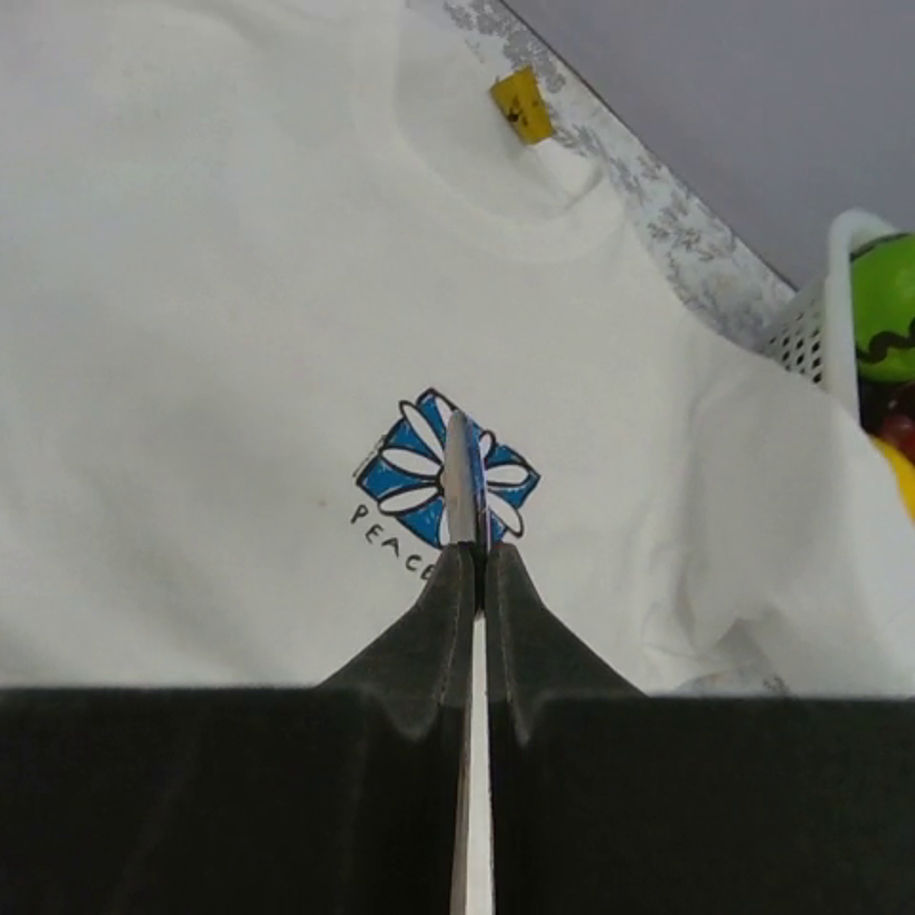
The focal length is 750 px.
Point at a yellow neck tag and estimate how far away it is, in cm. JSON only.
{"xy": [519, 100], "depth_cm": 41.6}
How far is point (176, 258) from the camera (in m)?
0.329
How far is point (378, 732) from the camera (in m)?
0.039
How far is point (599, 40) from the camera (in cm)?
50.8
